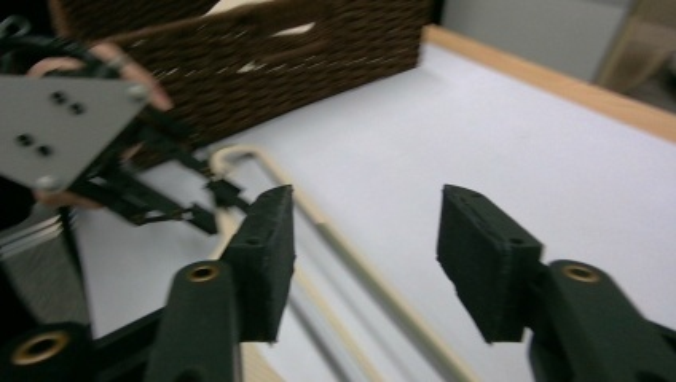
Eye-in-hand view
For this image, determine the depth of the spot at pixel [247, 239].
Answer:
The scene depth at the spot at pixel [247, 239] is 7.5 cm.
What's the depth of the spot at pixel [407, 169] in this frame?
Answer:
The spot at pixel [407, 169] appears at a camera distance of 32.7 cm.
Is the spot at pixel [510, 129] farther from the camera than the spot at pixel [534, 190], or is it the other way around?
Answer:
From the camera's viewpoint, the farther of the spot at pixel [510, 129] and the spot at pixel [534, 190] is the spot at pixel [510, 129].
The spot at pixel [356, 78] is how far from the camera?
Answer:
The distance between the lens and the spot at pixel [356, 78] is 42.5 cm.
